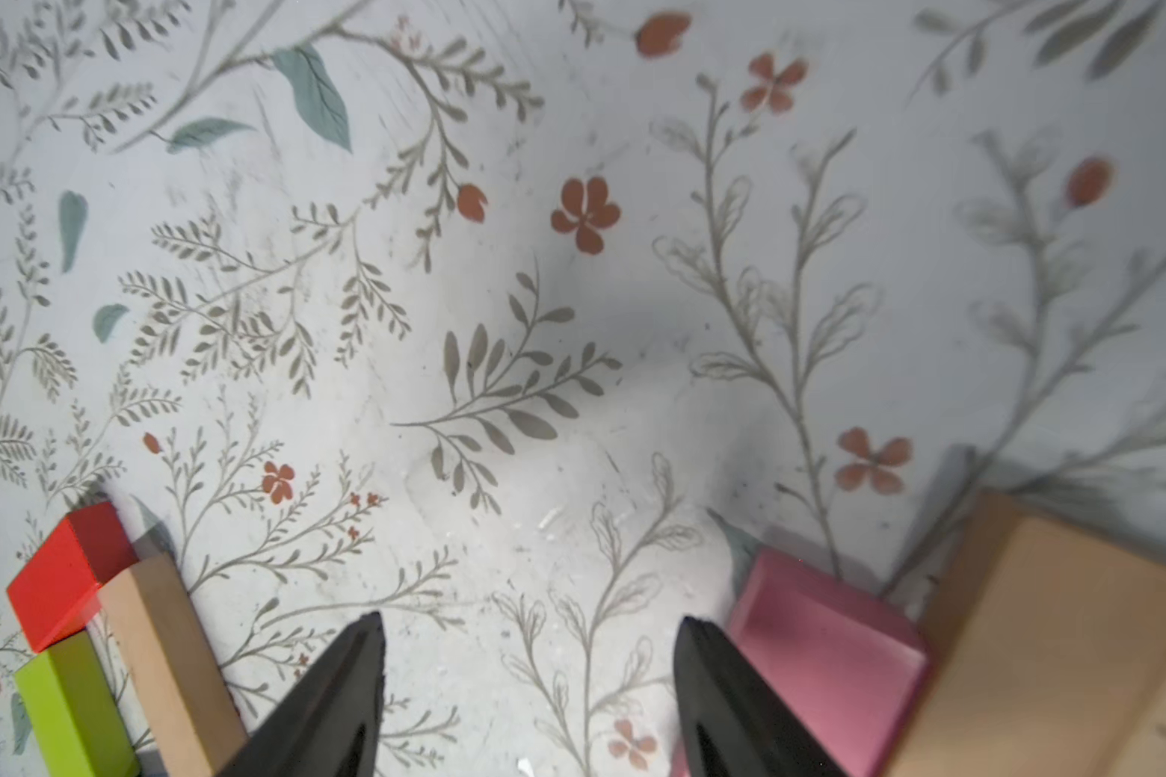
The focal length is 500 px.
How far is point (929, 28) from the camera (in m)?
0.09
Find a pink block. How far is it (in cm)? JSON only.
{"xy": [834, 648], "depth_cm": 9.6}
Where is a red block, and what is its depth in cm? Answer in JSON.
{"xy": [87, 552], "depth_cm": 18.6}
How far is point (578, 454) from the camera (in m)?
0.13
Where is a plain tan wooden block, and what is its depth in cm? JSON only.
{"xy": [191, 714], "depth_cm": 17.1}
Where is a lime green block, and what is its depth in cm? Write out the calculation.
Pixel: (81, 736)
Edge pixels: (36, 739), (117, 708)
Apparent size = sqrt((117 - 36)**2 + (739 - 708)**2) = 87 px
Actual size ~ 3.3 cm
Depth = focal length * actual size / apparent size = 500 * 3.3 / 87 = 19.0 cm
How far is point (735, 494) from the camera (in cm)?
11.4
